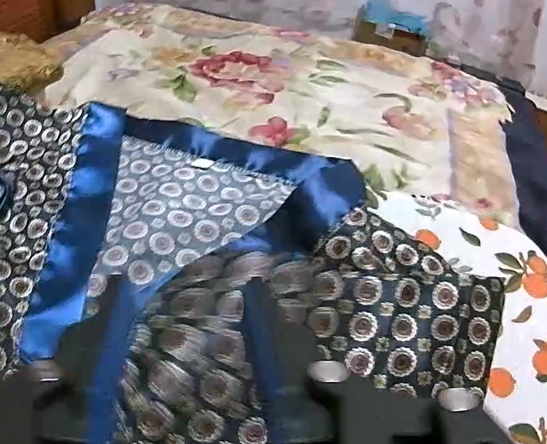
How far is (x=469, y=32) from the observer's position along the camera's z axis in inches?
68.68

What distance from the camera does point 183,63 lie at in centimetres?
107.9

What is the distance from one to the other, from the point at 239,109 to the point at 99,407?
35.09 inches

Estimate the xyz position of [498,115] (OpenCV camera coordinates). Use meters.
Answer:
(0.669, -0.285, 1.154)

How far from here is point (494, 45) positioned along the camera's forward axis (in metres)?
1.749

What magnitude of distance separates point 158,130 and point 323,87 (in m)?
0.769

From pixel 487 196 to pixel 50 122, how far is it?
2.700ft

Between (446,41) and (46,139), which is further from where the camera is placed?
(446,41)

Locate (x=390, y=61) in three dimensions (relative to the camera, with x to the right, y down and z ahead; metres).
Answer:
(0.377, -0.477, 1.273)

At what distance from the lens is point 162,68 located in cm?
104.0

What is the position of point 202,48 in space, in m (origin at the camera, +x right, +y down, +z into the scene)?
(-0.187, -0.482, 1.163)

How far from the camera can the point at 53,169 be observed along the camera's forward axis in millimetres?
306

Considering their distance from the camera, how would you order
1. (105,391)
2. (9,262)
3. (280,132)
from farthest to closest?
1. (280,132)
2. (9,262)
3. (105,391)

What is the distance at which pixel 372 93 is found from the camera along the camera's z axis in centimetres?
107.6

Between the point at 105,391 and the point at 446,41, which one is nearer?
the point at 105,391

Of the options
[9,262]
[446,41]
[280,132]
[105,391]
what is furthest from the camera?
[446,41]

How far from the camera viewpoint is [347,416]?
0.073 meters

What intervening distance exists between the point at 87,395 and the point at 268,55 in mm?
1199

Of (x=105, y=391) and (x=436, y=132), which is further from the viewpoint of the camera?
(x=436, y=132)

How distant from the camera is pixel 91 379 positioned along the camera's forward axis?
8.1 centimetres

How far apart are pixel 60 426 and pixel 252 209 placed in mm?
248

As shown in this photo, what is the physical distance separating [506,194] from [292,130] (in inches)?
19.32

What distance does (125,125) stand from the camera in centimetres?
36.1
